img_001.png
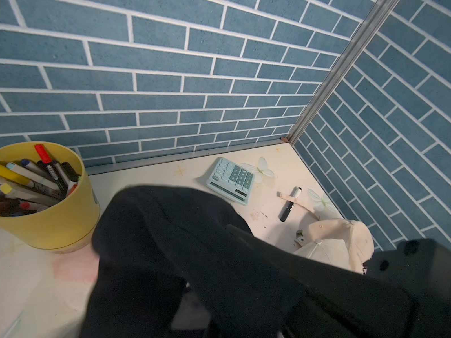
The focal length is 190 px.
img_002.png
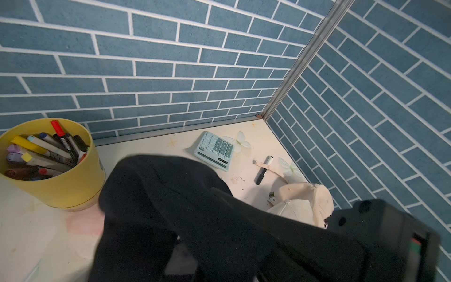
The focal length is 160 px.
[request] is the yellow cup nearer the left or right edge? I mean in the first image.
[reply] left
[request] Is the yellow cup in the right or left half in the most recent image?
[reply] left
